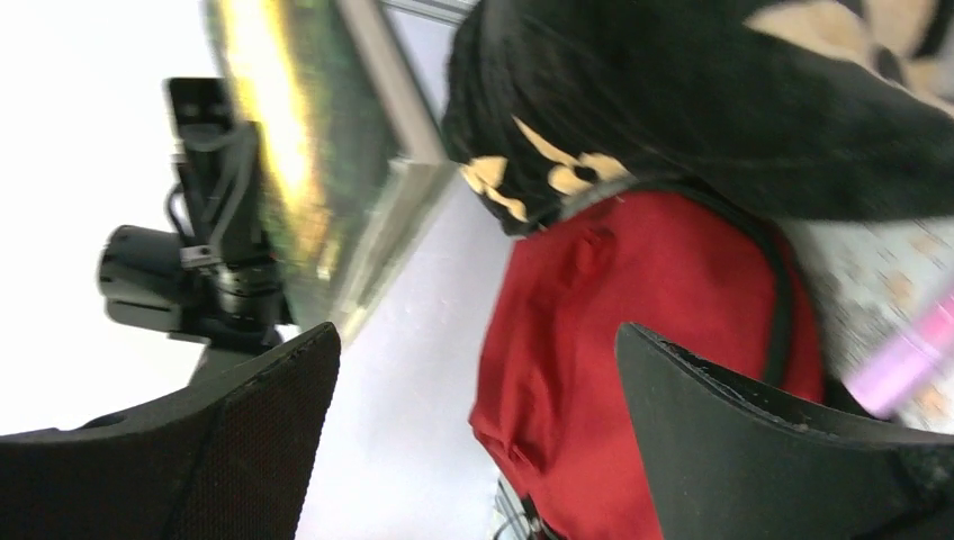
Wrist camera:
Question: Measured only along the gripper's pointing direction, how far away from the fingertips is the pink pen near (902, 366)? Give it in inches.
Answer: 1.4 inches

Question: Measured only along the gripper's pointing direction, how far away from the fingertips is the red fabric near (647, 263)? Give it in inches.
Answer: 6.5 inches

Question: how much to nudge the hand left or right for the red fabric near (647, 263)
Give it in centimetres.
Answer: Right by 12.8 centimetres

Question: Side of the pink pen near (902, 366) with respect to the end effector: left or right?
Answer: Right

